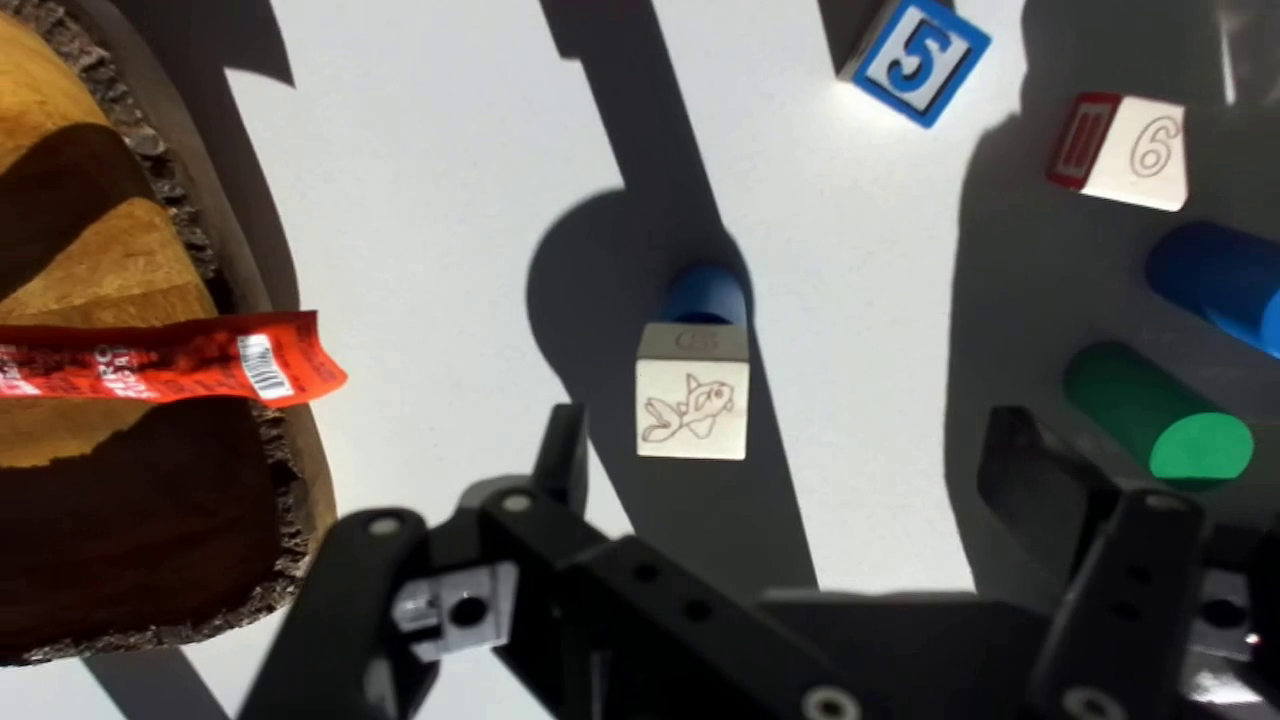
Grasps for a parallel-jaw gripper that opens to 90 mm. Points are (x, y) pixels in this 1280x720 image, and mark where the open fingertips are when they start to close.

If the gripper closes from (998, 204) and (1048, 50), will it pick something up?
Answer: No

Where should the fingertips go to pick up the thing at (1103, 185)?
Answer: [[1080, 223], [1150, 64]]

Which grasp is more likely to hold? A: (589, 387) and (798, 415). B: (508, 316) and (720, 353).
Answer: A

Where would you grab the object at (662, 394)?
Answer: [[611, 358], [781, 364]]

